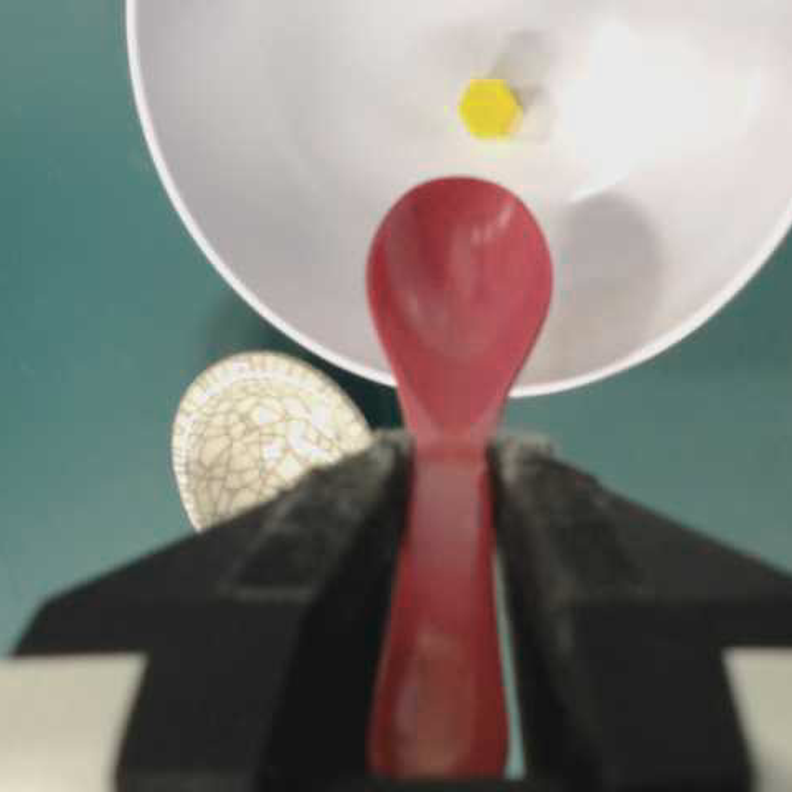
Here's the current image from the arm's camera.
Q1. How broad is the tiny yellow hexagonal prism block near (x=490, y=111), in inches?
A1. Approximately 0.6 in

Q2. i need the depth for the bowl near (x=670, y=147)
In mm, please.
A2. Approximately 243 mm

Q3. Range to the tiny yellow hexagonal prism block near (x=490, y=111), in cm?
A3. Approximately 24.5 cm

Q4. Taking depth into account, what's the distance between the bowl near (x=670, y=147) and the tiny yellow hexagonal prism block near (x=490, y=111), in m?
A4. Approximately 0.042 m

